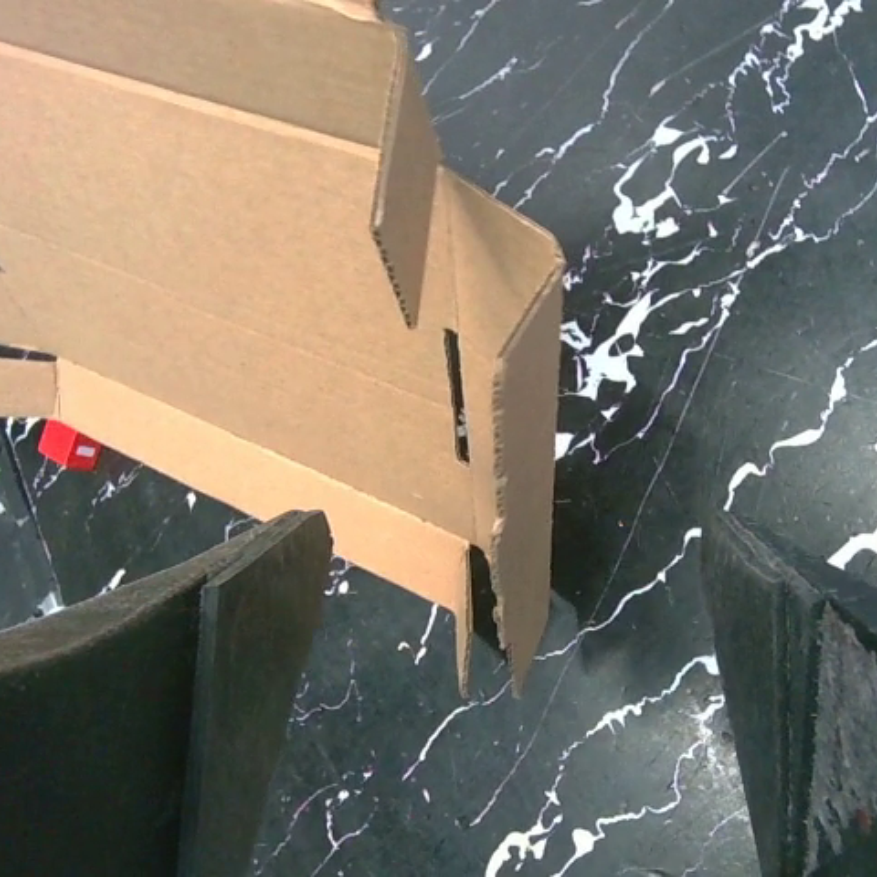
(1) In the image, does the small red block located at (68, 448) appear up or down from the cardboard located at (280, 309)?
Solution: down
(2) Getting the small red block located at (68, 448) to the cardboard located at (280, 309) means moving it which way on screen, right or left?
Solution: right
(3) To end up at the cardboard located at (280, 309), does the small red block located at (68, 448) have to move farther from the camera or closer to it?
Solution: closer
